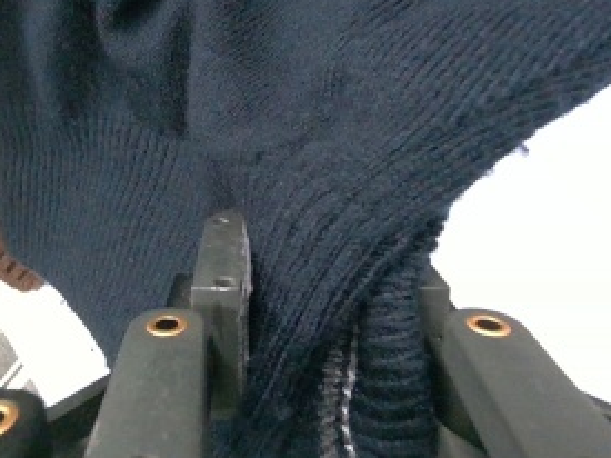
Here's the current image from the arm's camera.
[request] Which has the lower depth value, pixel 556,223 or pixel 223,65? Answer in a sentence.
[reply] Pixel 223,65 is closest.
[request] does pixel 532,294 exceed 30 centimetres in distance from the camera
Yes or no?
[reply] no
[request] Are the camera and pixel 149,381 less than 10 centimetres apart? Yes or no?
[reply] yes
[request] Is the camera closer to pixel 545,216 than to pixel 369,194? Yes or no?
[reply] no
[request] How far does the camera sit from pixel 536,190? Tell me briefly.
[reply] Roughly 22.3 centimetres from the viewpoint.
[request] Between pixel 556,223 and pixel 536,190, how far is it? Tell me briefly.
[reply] 1.9 centimetres
